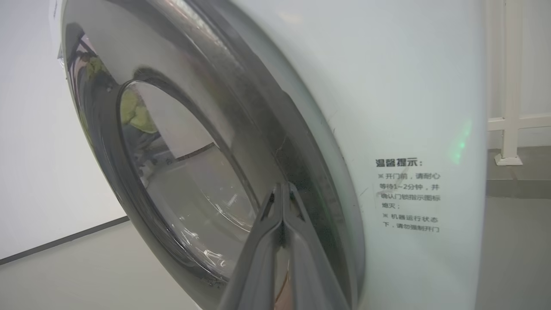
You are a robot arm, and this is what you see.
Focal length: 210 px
Given point <73, 249> and point <122, 271>, return the one farther from the camera.
Point <73, 249>.
distance camera point <47, 268>
943 mm.
Camera distance of point <60, 190>?
1107 mm.
How far into the scene is point <511, 237>, counting from the camera?
493 mm.
how far away is point <63, 207> from the camera in this shot
1119 mm.
How far from the camera would you say point <131, 286> is?
751 mm.
What distance is there between point <73, 249> and point <131, 286>?
630 mm.
